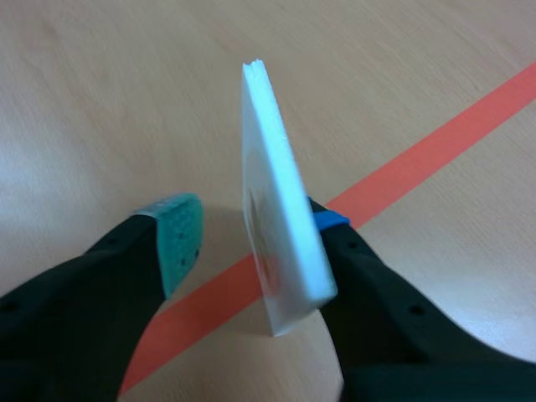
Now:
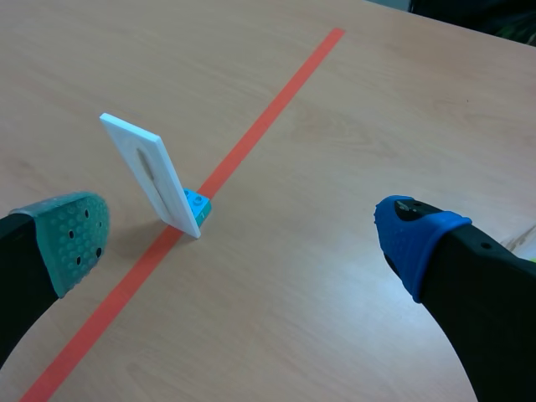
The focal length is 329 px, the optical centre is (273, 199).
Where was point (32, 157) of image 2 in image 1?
[63, 29]
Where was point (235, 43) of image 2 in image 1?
out of view
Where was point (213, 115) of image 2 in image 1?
[388, 63]
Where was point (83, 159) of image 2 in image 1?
[140, 61]
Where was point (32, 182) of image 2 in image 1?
[46, 70]
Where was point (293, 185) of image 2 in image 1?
[523, 269]
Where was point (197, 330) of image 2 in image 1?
out of view
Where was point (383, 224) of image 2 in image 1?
on the gripper
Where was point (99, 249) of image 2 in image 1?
on the gripper
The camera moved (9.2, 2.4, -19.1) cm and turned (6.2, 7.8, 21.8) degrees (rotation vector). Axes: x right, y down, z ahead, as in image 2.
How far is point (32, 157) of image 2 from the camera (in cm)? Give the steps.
In image 1: (63, 29)
Lens distortion: small
Corrected for the turn = (63, 29) rotated by (-6.2, -7.8, -21.8) degrees = (-43, 158)
Disparity in x = -43 - 32 = -75 px
Pixels from centre = -43 - 273 = -316 px
Depth = (focal length · move right - pixels from centre · move ahead) / disparity = (329 · 9.2 - (-316) · (-19.1)) / (-75) = (3026.8 - 6035.6) / (-75) = -3008.8 / (-75) = 40.1 cm
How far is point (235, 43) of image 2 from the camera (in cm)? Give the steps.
In image 1: out of view, so can't triangulate
Estimated depth ≈ 51.3 cm
